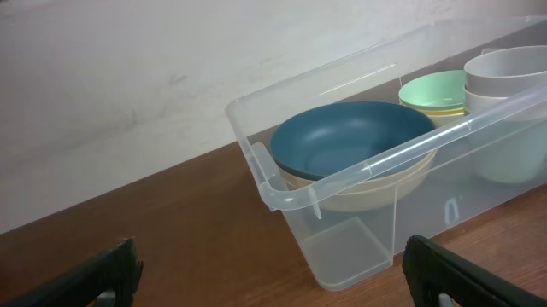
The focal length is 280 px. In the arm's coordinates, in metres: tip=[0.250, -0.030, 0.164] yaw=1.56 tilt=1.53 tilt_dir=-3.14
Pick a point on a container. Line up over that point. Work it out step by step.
Container: pixel (445, 196)
Going straight down, the gripper lands: below the image
Offset right in the image ≈ 0.123 m
Offset up in the image ≈ 0.129 m
Image right, in the arm's axes = (cos(yaw), sin(yaw)) = (cos(1.56), sin(1.56)) = (0.011, 1.000)
Image up, in the arm's axes = (-sin(yaw), cos(yaw)) = (-1.000, 0.011)
Move = offset right × image right + offset up × image up = 0.123 × (0.011, 1.000) + 0.129 × (-1.000, 0.011) = (-0.128, 0.124) m
Target = tip + move = (0.250, -0.030) + (-0.128, 0.124) = (0.122, 0.094) m
Distance to move = √((-0.128)² + 0.124²) = 0.178 m
Lined up to begin with (within 0.02 m)? 0.178 ≥ 0.02, so no
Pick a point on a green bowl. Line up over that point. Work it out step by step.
Green bowl: pixel (433, 93)
Going straight down, the gripper lands: below the image
Offset right in the image ≈ 0.224 m
Offset up in the image ≈ 0.360 m
Image right, in the arm's axes = (cos(yaw), sin(yaw)) = (cos(1.56), sin(1.56)) = (0.011, 1.000)
Image up, in the arm's axes = (-sin(yaw), cos(yaw)) = (-1.000, 0.011)
Move = offset right × image right + offset up × image up = 0.224 × (0.011, 1.000) + 0.360 × (-1.000, 0.011) = (-0.358, 0.228) m
Target = tip + move = (0.250, -0.030) + (-0.358, 0.228) = (-0.108, 0.198) m
Distance to move = √((-0.358)² + 0.228²) = 0.424 m
Lined up to begin with (within 0.02 m)? 0.424 ≥ 0.02, so no
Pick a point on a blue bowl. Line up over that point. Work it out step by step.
Blue bowl: pixel (338, 133)
Going straight down, the gripper lands: below the image
Offset right in the image ≈ 0.063 m
Offset up in the image ≈ 0.327 m
Image right, in the arm's axes = (cos(yaw), sin(yaw)) = (cos(1.56), sin(1.56)) = (0.011, 1.000)
Image up, in the arm's axes = (-sin(yaw), cos(yaw)) = (-1.000, 0.011)
Move = offset right × image right + offset up × image up = 0.063 × (0.011, 1.000) + 0.327 × (-1.000, 0.011) = (-0.326, 0.067) m
Target = tip + move = (0.250, -0.030) + (-0.326, 0.067) = (-0.076, 0.037) m
Distance to move = √((-0.326)² + 0.067²) = 0.333 m
Lined up to begin with (within 0.02 m)? 0.333 ≥ 0.02, so no
